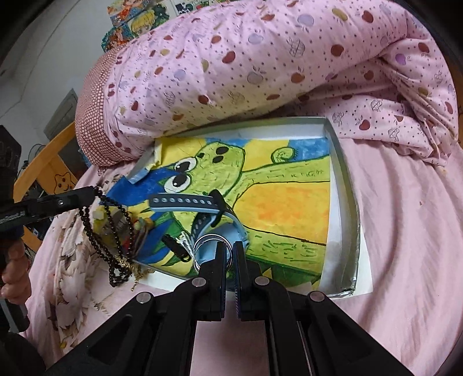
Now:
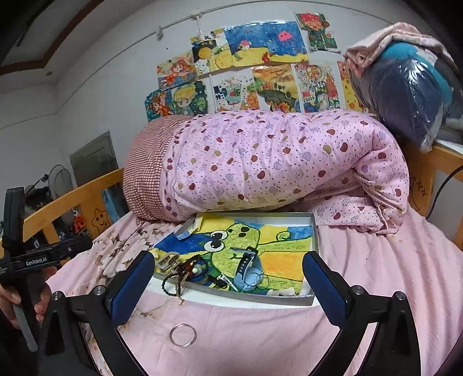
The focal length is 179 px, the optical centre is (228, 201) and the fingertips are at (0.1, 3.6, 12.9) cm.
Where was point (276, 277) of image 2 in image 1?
[276, 235]
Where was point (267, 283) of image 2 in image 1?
[260, 249]
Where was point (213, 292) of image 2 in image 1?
[167, 273]
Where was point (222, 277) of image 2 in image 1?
[184, 238]
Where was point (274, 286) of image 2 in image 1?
[272, 256]
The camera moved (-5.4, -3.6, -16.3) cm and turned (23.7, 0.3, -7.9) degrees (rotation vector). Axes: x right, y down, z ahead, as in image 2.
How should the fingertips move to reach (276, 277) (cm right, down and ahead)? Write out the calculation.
Match in image 1: (276, 235)
Lens distortion: too large to triangulate
Depth by eye ~ 30.9 cm
Right of the camera ~ 9.2 cm
Down from the camera ~ 14.5 cm
From the fingertips = (right, down, depth) - fingertips = (9.2, 14.5, 30.9) - (0.1, 3.6, 12.9) = (9.1, 10.9, 18.0) cm
Would the fingertips close on that exact spot? no
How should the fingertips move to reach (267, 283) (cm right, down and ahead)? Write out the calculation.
Match in image 1: (260, 249)
Lens distortion: too large to triangulate
Depth by eye ~ 29.9 cm
Right of the camera ~ 7.3 cm
Down from the camera ~ 15.2 cm
From the fingertips = (right, down, depth) - fingertips = (7.3, 15.2, 29.9) - (0.1, 3.6, 12.9) = (7.2, 11.6, 17.0) cm
Would the fingertips close on that exact spot? no
